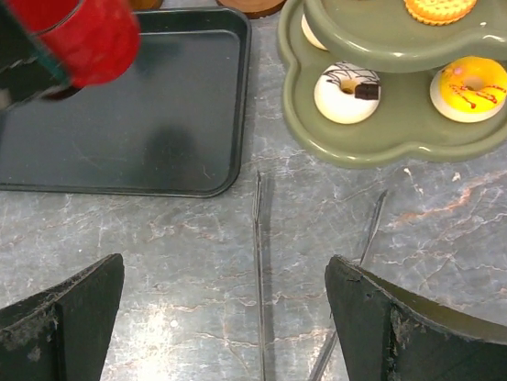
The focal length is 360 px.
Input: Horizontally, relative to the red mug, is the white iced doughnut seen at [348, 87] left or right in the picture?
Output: Right.
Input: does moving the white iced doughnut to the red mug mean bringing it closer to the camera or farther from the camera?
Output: Closer.
